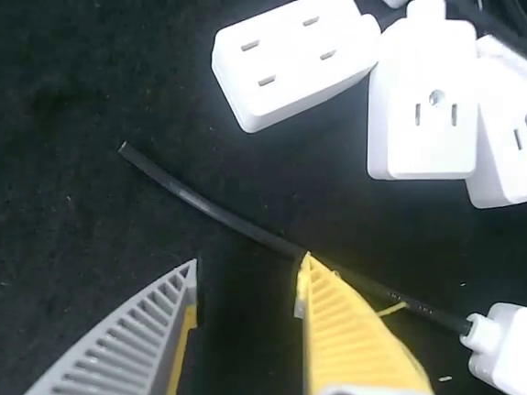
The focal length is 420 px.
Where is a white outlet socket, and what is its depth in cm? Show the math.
Position in the image: (509, 176)
Edge pixels: (506, 48), (506, 204)
Apparent size = 204 − 48 = 156 px
True size ≈ 5.1 cm
Distance = focal length × true size / apparent size = 420 × 5.1 / 156 = 13.7 cm
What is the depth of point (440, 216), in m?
0.15
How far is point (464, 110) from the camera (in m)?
0.13
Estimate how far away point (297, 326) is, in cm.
14.1
